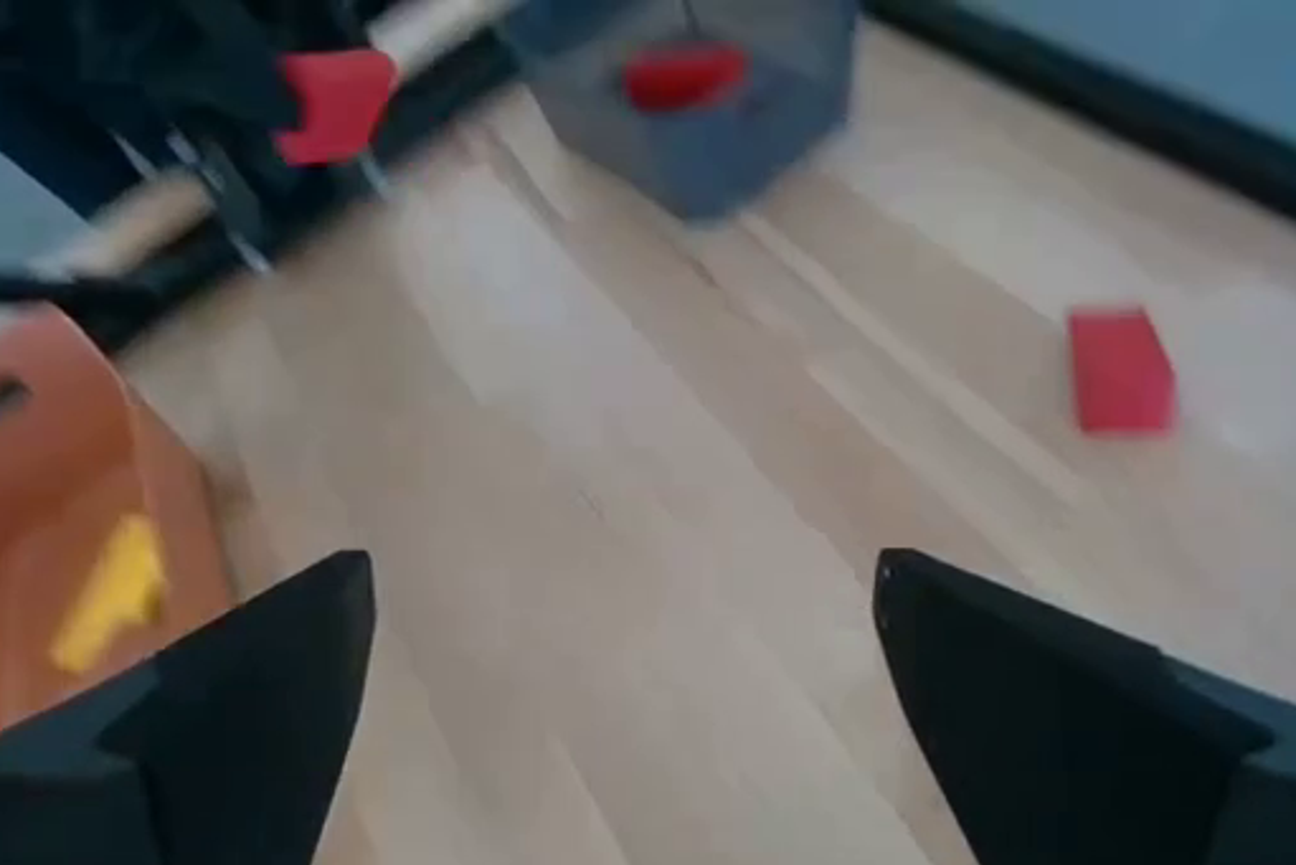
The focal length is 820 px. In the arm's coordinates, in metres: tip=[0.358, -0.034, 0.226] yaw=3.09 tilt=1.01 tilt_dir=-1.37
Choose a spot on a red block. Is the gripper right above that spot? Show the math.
Red block: pixel (1122, 364)
Where the gripper would land: (814, 846)
Error right in the picture ≈ 0.148 m
Error up in the picture ≈ 0.163 m
Picture right, in the arm's axes = (cos(yaw), sin(yaw)) = (cos(3.09), sin(3.09)) = (-0.999, 0.052)
Picture up, in the arm's axes = (-sin(yaw), cos(yaw)) = (-0.052, -0.999)
Move = error right × picture right + error up × picture up = 0.148 × (-0.999, 0.052) + 0.163 × (-0.052, -0.999) = (-0.156, -0.155) m
Goal = tip + move = (0.358, -0.034) + (-0.156, -0.155) = (0.202, -0.189) m
Length of the move = √((-0.156)² + (-0.155)²) = 0.220 m
Lined up (within 0.02 m)? 0.220 ≥ 0.02, so no
